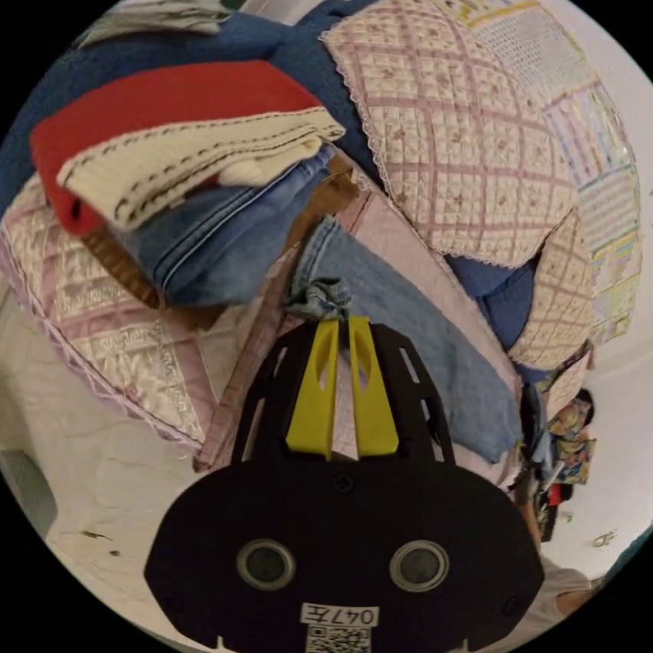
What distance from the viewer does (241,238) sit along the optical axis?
0.579 feet

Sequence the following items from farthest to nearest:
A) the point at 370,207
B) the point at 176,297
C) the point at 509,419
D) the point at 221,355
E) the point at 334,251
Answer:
1. the point at 509,419
2. the point at 370,207
3. the point at 334,251
4. the point at 221,355
5. the point at 176,297

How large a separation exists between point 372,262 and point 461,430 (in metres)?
0.444

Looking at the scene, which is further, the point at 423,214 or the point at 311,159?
the point at 423,214

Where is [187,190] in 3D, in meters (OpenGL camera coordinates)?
(-0.105, 0.097, -0.122)

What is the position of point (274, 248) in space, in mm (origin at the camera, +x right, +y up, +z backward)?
(-58, 84, -222)

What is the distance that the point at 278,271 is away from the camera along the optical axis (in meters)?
0.276

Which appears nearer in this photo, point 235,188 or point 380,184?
point 235,188

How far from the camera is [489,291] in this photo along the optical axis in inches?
27.78

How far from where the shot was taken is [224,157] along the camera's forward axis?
12.7 cm

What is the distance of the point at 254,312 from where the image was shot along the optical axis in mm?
243

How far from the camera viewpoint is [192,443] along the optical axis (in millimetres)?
184

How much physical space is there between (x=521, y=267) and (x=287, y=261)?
91.7cm

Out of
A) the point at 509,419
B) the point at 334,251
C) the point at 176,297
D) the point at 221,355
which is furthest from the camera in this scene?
the point at 509,419

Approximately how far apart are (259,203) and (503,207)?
0.682m

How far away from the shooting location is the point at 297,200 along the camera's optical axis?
25.7 centimetres

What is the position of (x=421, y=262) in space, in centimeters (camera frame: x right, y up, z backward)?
(25.1, 16.8, -52.1)

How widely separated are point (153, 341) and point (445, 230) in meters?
0.689

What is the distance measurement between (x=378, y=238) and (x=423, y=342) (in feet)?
0.773

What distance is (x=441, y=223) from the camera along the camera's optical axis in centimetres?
51.8

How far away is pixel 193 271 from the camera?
0.431 ft

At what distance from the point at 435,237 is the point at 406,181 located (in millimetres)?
188

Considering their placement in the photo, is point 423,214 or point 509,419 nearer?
point 423,214
